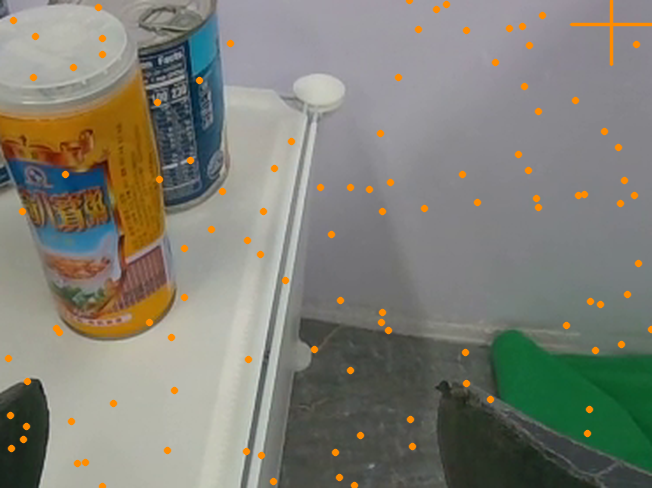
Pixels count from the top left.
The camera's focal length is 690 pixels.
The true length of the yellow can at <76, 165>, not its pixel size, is 153 mm.
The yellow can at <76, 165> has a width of 59 mm.
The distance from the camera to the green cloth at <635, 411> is 629 mm.
